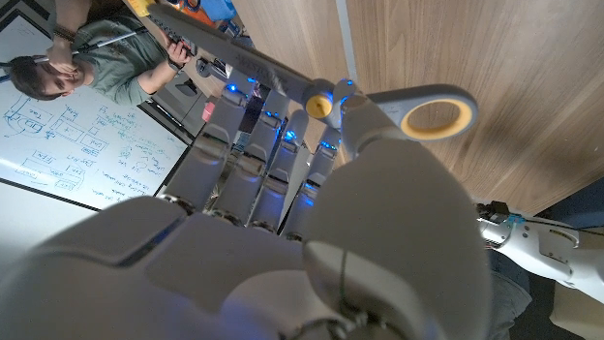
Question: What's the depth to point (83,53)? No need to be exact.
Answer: 117cm.

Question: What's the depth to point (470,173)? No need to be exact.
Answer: 61cm.

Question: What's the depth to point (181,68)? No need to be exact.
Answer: 113cm.

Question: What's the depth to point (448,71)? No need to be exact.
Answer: 39cm.

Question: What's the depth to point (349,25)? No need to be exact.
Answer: 41cm.

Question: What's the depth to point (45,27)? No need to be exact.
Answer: 103cm.

